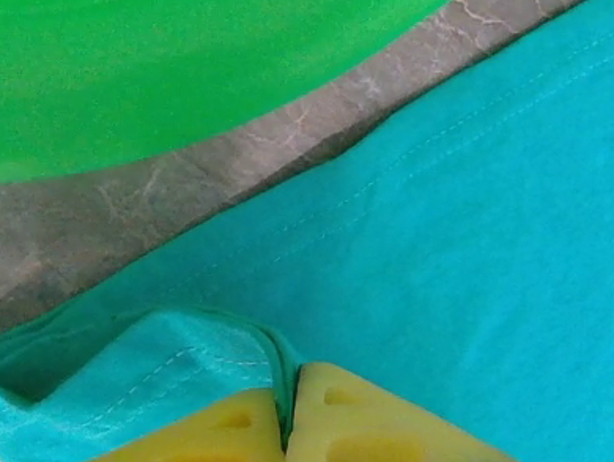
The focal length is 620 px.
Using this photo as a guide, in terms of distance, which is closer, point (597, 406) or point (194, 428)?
point (194, 428)

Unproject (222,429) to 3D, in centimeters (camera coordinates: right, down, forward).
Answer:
(-1.0, 2.4, 7.7)

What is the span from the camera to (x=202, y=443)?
0.073 m

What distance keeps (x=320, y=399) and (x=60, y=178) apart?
92mm

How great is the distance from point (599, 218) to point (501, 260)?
0.034 m

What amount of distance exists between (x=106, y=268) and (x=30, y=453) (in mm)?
51

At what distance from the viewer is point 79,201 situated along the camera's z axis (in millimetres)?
148

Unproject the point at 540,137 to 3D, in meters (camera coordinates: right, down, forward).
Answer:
(0.066, -0.026, 0.176)

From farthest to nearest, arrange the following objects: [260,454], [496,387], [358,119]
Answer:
[496,387] > [358,119] > [260,454]

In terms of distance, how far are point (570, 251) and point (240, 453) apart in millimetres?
148

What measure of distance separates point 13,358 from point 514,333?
0.462 ft

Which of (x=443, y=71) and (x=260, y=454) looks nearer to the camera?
(x=260, y=454)

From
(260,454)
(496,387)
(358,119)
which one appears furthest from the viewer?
(496,387)

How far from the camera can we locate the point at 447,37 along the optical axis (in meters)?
0.160

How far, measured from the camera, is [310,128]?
0.158 meters

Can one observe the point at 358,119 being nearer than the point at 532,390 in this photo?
Yes

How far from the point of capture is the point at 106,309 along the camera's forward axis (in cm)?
15.5

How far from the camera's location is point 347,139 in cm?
16.1

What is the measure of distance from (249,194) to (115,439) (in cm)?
7.1

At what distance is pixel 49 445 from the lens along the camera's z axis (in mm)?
158

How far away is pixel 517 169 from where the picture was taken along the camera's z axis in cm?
17.7

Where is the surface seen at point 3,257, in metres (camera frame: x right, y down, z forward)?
(-0.073, 0.006, 0.147)

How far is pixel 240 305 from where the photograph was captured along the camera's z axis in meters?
0.166
